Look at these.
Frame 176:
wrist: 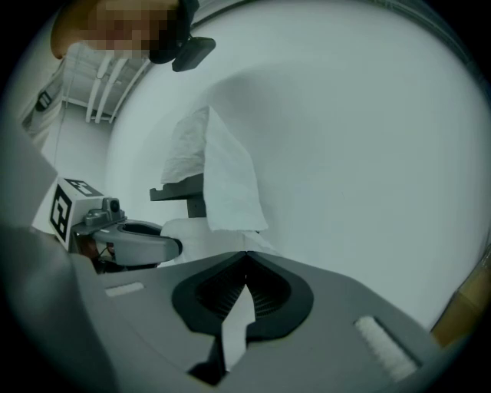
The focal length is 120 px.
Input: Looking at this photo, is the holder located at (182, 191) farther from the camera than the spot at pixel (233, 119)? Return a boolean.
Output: False
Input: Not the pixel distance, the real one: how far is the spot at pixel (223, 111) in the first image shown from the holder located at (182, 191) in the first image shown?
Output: Roughly 0.200 m.
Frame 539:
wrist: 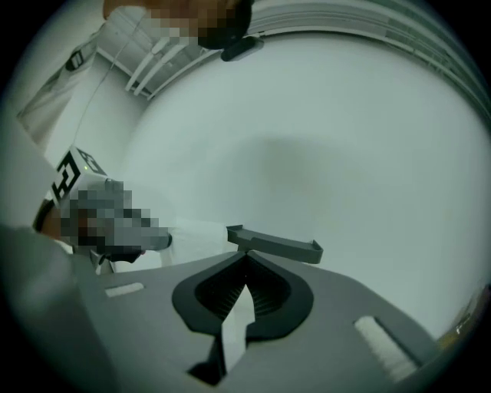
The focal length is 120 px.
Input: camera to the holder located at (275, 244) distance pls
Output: Somewhere near 0.160 m.
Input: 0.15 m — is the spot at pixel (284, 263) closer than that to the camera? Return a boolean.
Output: True
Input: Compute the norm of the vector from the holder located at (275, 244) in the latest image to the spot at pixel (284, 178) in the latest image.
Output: Around 0.160 m, point to point.
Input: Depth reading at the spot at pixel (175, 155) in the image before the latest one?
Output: Approximately 0.123 m.
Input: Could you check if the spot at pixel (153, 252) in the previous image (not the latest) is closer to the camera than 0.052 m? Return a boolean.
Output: False
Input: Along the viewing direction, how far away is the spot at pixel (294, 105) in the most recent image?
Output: Looks like 0.293 m.
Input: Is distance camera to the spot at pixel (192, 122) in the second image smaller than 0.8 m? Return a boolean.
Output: True
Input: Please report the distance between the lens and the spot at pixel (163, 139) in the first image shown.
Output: Estimated at 0.302 m.
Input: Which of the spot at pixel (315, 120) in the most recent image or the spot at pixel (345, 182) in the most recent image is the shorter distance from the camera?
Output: The closer one is the spot at pixel (345, 182) in the most recent image.
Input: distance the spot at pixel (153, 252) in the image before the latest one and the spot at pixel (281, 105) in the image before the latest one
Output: Roughly 0.284 m.
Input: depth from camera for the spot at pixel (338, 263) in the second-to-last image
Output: It's about 0.141 m away.
